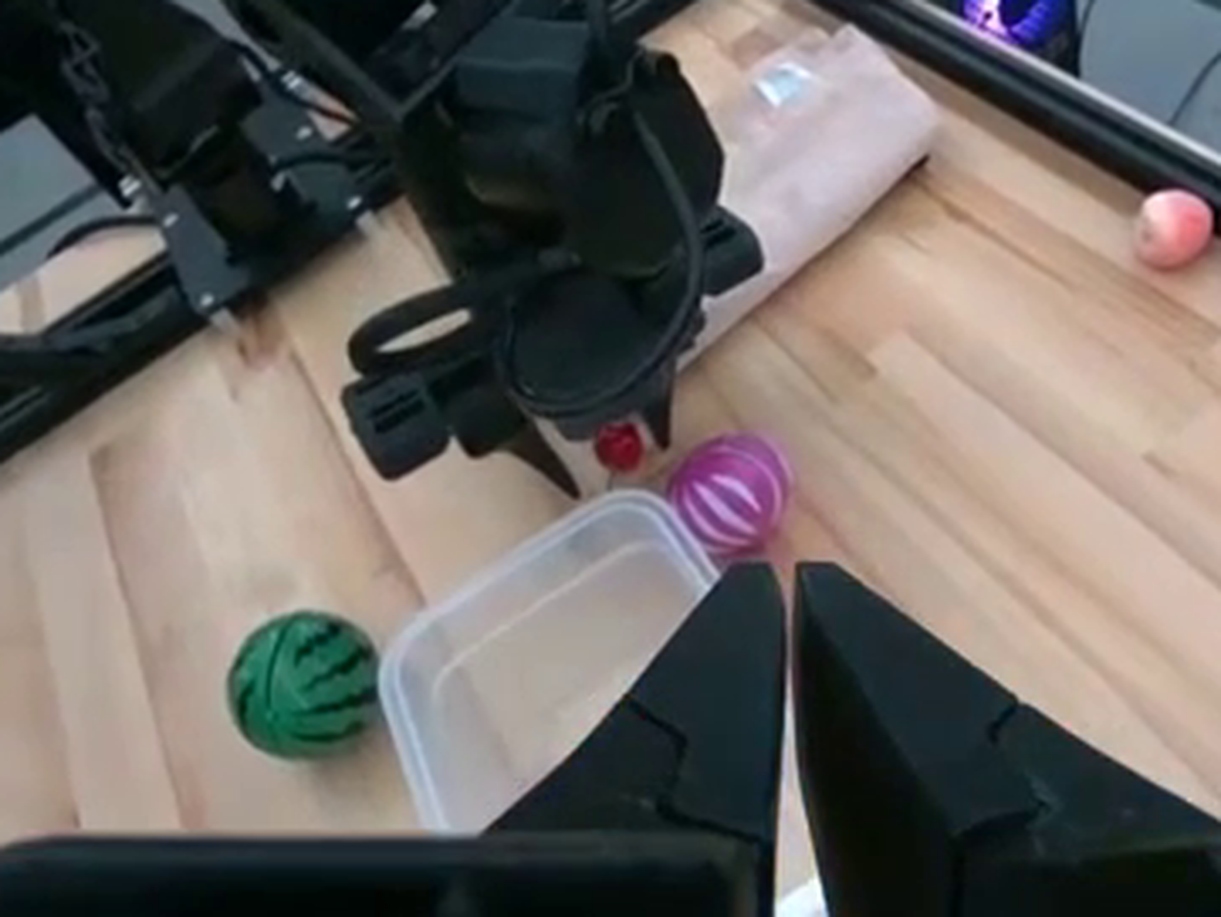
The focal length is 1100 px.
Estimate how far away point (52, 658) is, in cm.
55.2
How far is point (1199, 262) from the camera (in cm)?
49.3
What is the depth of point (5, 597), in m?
0.589
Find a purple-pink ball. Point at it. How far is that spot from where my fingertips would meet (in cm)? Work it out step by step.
Where the fingertips would meet: at (801, 607), depth ~ 10.9 cm
Purple-pink ball: at (725, 492), depth ~ 44.2 cm
Forward = object depth - fingertip depth = 44.2 - 10.9 = 33.3 cm
Right of the fingertips ~ 0.2 cm
Down from the fingertips ~ 1.0 cm
Distance = sqrt(forward**2 + right**2 + down**2) = sqrt(33.3**2 + 0.2**2 + 1.0**2) = 33.3 cm
